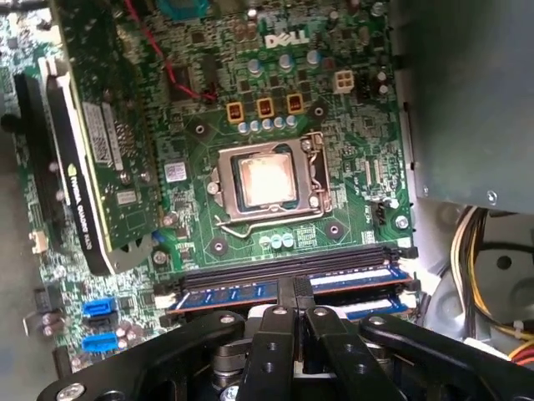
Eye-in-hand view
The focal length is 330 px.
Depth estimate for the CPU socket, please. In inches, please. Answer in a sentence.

Looking through the camera, the CPU socket is about 8.1 inches away.

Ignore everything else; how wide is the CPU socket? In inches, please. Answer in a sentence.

The physical width of the CPU socket comes out to 2.0 inches.

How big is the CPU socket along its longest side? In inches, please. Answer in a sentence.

In real life, the CPU socket is about 2.9 inches long.

